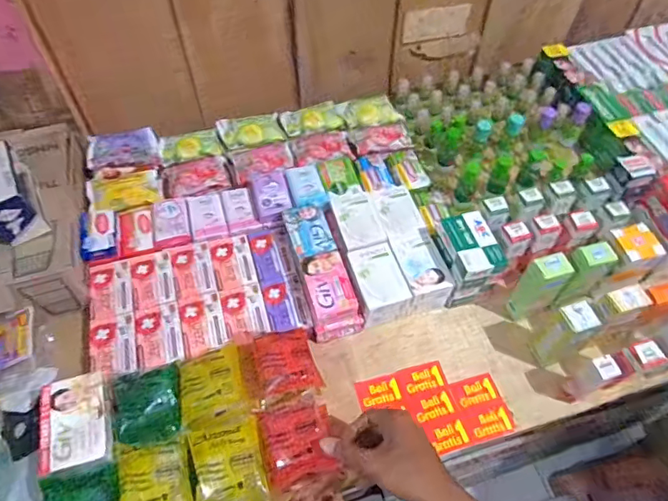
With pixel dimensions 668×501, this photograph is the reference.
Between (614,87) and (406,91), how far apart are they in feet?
1.199

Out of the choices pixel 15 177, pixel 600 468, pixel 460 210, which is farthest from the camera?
pixel 600 468

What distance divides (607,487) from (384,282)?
87.5 centimetres

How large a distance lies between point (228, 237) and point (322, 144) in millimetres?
231

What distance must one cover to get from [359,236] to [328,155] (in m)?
0.181

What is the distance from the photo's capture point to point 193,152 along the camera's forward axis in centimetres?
82.2

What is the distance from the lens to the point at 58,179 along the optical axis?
696 millimetres

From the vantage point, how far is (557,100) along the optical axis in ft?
2.863

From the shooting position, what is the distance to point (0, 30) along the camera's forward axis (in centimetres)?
68.7

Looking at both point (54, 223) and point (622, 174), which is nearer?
point (54, 223)

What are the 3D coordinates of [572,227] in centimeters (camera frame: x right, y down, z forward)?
(33.2, -3.3, 68.8)

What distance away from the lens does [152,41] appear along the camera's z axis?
0.812m

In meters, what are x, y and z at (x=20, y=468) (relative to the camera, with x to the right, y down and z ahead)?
(-0.352, 0.244, 0.555)

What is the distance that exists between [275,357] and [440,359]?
0.224 m

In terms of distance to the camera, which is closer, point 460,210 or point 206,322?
point 206,322

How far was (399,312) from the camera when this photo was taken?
2.168 ft

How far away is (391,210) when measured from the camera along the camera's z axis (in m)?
0.720

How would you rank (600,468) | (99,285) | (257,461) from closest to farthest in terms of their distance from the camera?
(257,461)
(99,285)
(600,468)

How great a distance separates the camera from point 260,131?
84.9 cm

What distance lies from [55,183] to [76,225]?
65 millimetres

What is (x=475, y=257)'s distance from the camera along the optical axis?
631 millimetres

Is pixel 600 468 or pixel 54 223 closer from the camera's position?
pixel 54 223

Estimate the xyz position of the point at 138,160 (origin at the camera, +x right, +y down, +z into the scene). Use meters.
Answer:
(-0.311, -0.143, 0.789)
